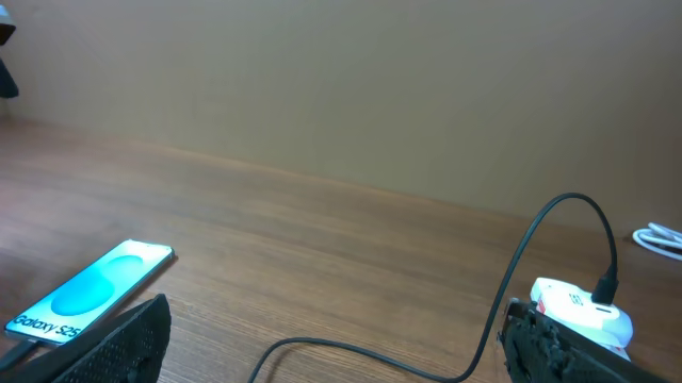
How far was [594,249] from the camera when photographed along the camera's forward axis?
511 millimetres

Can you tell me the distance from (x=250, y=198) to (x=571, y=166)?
1.675 ft

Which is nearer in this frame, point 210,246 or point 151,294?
point 151,294

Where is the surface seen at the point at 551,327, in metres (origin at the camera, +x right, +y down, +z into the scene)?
(0.047, 0.030, 0.076)

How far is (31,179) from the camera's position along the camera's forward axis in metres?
0.546

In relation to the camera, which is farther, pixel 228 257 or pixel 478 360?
pixel 228 257

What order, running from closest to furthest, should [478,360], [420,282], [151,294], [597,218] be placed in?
[478,360], [151,294], [420,282], [597,218]

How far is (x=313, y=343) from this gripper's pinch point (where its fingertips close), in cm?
24.3

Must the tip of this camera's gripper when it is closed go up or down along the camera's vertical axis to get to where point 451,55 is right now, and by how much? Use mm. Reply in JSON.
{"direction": "up", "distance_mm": 240}

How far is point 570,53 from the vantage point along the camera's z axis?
481 millimetres

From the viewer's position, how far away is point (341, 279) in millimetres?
398

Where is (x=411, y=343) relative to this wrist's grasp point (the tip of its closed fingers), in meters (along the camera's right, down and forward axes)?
(0.070, 0.108, 0.228)

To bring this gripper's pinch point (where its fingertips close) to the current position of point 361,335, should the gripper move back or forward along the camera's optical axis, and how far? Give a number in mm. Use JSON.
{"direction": "forward", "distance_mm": 232}

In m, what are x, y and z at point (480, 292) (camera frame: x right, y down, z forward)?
(0.165, 0.118, 0.400)

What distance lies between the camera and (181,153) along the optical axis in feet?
2.324

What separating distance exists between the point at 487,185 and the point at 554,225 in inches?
4.95

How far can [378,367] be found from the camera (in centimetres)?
29.6

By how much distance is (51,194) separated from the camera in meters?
0.510

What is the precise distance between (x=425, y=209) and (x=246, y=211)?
0.292 meters

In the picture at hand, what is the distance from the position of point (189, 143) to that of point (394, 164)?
429 millimetres

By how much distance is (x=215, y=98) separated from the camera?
0.662 m

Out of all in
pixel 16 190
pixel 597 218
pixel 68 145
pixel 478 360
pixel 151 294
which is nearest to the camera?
pixel 478 360

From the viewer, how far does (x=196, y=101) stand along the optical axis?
2.219 feet

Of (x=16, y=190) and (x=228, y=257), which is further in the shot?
(x=16, y=190)

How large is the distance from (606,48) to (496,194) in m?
0.254

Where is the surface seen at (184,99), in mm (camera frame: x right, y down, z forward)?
(-303, -181, 682)

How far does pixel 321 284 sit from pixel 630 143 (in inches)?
19.61
